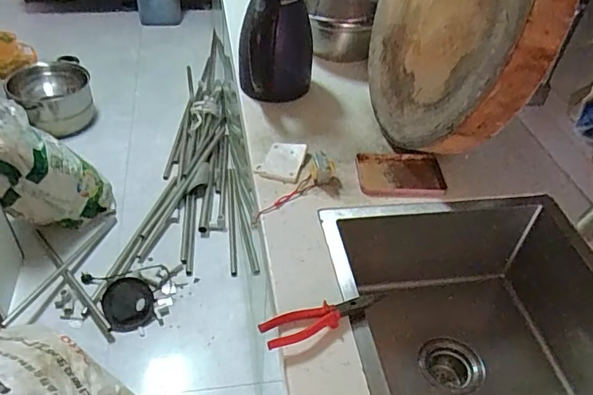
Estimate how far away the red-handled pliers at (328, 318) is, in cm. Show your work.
Opposite edges: (258, 329), (382, 295)
Real size across the view ≈ 17.6 cm
Apparent size = √((382 - 258)² + (329 - 295)²) = 129 px
Focal length ≈ 510 px
Distance = focal length × real size / apparent size = 510 × 17.6 / 129 = 69.6 cm
